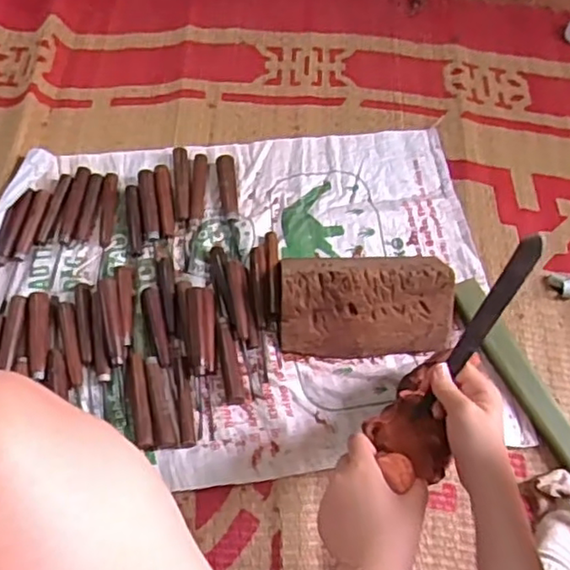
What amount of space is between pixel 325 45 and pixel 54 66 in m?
0.424

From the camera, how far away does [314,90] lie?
980 millimetres

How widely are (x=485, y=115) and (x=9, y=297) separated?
71.7 cm

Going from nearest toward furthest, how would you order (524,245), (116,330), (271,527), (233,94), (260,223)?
(524,245) < (271,527) < (116,330) < (260,223) < (233,94)

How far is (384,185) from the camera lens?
0.892 m

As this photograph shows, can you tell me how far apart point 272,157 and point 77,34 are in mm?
387

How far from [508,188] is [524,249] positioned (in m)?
0.368

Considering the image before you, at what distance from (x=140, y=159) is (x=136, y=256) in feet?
0.517

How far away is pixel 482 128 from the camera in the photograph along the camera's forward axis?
94.2 centimetres

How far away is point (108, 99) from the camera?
0.966 metres

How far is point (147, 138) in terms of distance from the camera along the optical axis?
922 millimetres

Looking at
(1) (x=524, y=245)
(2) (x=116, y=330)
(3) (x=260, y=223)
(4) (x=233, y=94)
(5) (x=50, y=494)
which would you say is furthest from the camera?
(4) (x=233, y=94)

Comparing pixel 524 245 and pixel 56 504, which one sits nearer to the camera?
pixel 56 504

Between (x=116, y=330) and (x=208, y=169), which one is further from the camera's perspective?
(x=208, y=169)

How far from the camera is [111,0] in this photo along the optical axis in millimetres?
1051

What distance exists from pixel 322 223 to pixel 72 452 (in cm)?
56.9

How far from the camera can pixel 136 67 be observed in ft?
3.269

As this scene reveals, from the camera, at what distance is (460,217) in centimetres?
85.7

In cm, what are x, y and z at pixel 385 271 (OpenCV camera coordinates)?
(11.9, -1.5, 75.6)

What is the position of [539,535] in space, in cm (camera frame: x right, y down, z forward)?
(27.2, 26.8, 68.3)

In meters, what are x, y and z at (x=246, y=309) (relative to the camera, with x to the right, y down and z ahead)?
(-0.047, 0.030, 0.788)

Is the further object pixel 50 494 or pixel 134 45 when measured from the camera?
pixel 134 45

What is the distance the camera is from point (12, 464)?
1.033 ft
